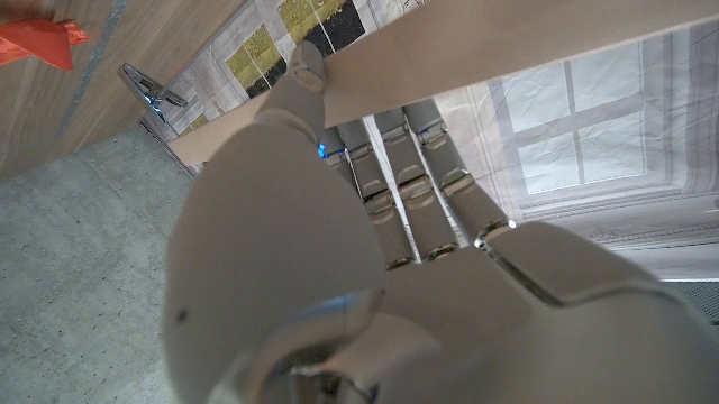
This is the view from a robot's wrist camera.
From this vantage point, how far off is pixel 579,228 in cm? No need to be exact.
~54 cm.
Estimate the distance between the camera and pixel 124,347. I need it in cm. No need to be exact.
~75 cm.
Estimate depth: pixel 136,124. I need it in cm. No need to be exact.
~88 cm.
What distance separates pixel 102,363 from the camera in cm? No need to be exact.
~71 cm.
Depth to pixel 75,141, please. I need it in cm. No need to be exact.
~67 cm.
distance camera pixel 81,301
I need it in cm. No need to be exact.
~70 cm.
